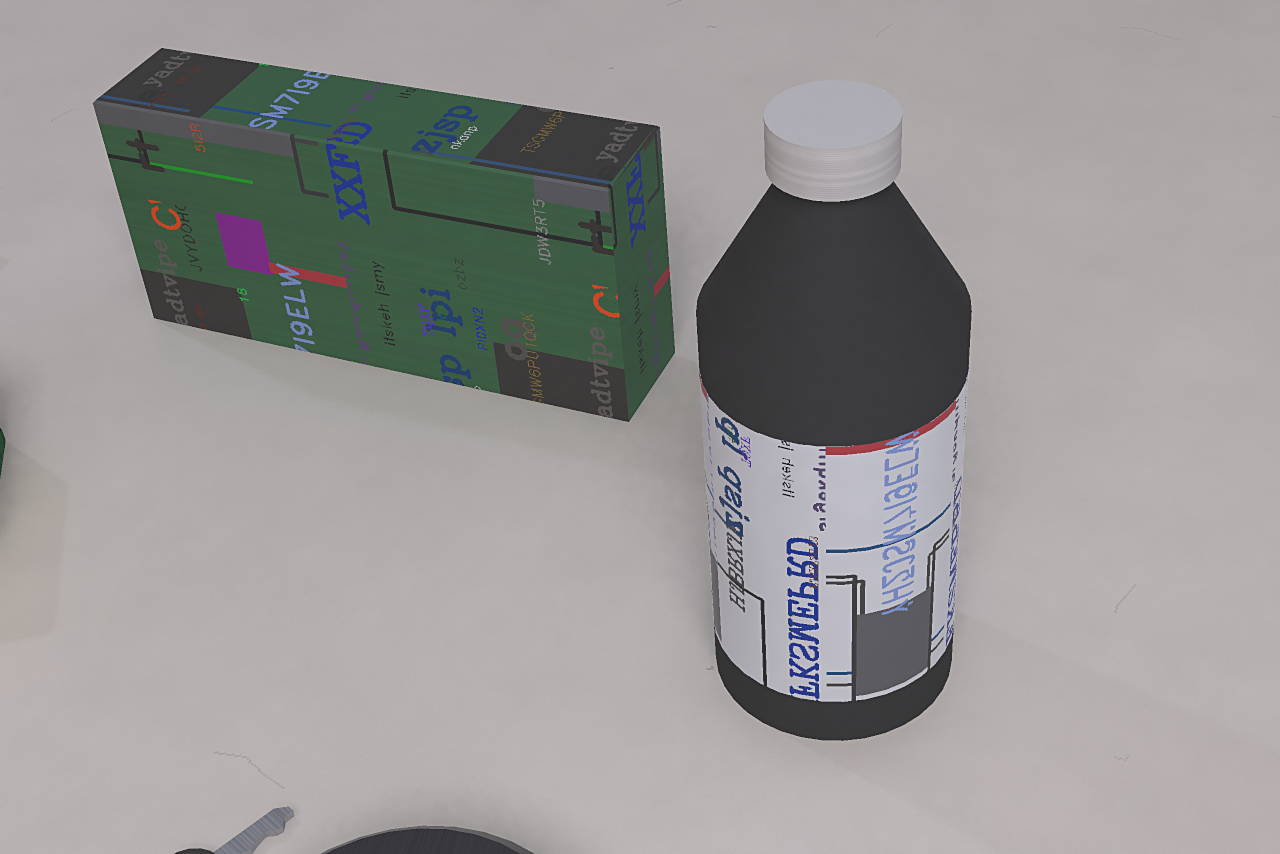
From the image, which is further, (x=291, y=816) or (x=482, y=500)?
(x=482, y=500)

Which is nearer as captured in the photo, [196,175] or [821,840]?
[821,840]

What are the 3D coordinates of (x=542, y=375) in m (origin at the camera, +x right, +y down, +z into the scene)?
(-0.031, -0.016, 0.591)

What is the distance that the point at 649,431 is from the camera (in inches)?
23.04

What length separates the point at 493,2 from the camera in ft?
2.725

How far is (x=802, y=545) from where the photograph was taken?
0.439 metres

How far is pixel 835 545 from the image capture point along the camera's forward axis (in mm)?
437

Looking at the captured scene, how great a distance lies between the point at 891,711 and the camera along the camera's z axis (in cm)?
47.8

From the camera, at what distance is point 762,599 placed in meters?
0.458

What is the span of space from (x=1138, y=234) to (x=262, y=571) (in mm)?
327

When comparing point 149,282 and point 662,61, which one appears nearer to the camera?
point 149,282

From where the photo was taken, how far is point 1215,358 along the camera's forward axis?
1.953ft

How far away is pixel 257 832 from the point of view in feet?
1.530

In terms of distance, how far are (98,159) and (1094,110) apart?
1.302 feet

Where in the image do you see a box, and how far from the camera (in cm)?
(398, 226), 57.7 cm

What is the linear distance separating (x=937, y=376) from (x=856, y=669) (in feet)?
0.288

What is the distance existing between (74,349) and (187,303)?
0.141 feet

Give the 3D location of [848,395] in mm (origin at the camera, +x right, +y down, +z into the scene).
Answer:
(46, -7, 409)
